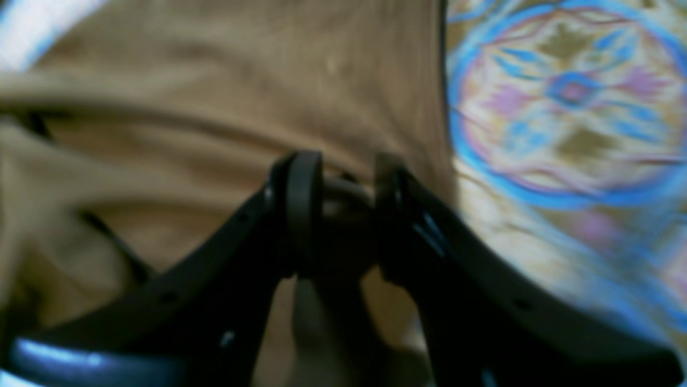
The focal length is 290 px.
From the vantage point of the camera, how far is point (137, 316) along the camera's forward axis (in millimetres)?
50

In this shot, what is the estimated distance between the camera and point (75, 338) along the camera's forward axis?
0.146 feet

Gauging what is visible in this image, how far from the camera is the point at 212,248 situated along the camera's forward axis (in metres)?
0.069

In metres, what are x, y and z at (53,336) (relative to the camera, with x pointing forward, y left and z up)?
(0.045, 0.045, -0.022)

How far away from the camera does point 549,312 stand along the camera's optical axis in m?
0.052

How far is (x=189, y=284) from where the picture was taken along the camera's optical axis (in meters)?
0.059

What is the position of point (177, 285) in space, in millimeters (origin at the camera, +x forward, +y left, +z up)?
(58, 33, -18)

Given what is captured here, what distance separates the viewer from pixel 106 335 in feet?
0.149

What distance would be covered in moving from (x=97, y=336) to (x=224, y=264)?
0.077 feet

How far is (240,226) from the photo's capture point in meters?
0.076

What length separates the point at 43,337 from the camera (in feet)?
0.146

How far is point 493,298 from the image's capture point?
5.5cm

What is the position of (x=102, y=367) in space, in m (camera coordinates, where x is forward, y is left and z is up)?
(0.041, 0.034, -0.024)
